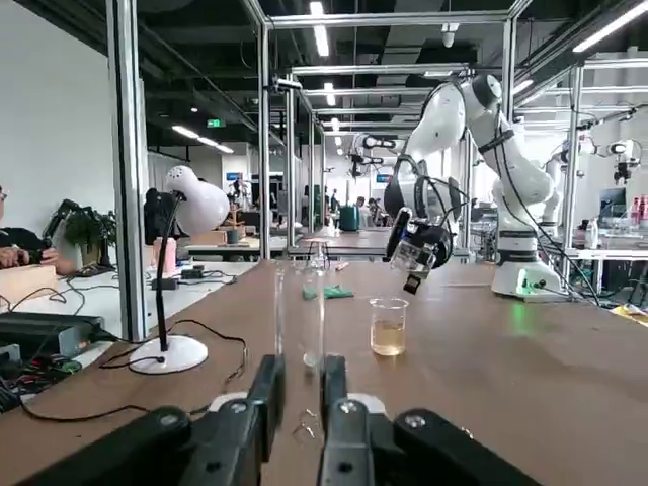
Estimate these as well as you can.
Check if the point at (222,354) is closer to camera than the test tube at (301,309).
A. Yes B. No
B
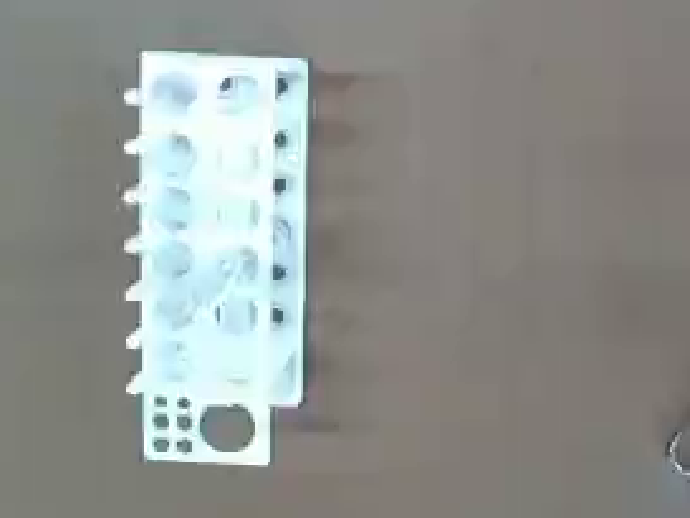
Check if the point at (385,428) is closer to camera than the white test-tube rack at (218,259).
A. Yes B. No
B
